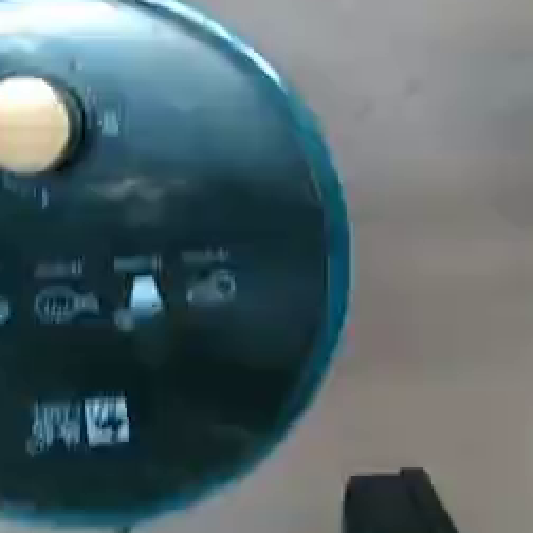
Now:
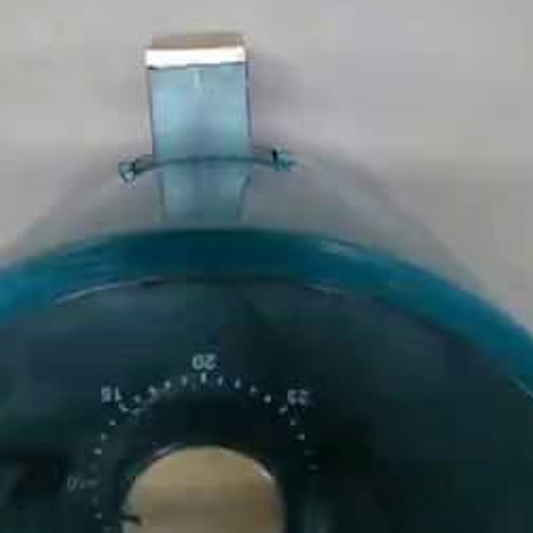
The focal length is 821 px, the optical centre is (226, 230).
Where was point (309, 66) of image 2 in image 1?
out of view
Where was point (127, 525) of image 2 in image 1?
out of view
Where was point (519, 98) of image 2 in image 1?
out of view
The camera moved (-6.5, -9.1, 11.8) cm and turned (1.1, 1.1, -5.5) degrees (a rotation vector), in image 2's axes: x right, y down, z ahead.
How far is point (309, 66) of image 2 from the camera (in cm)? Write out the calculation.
Match in image 1: out of view, so can't triangulate
Estimated depth: about 41.4 cm
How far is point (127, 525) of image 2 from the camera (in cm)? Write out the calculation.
Match in image 1: out of view, so can't triangulate
Estimated depth: about 15.1 cm
